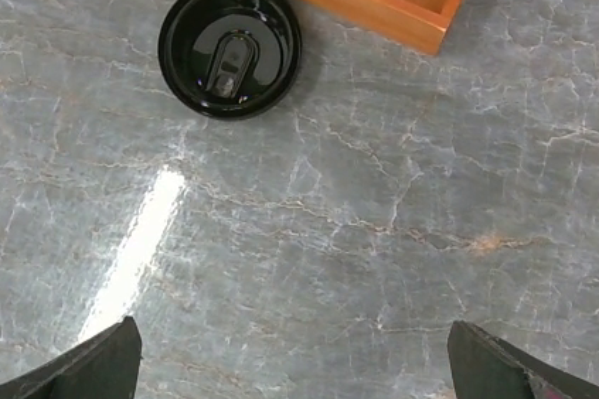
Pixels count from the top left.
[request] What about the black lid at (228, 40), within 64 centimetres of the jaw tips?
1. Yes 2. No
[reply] 1
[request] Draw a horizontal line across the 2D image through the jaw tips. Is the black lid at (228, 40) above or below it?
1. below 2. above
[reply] 2
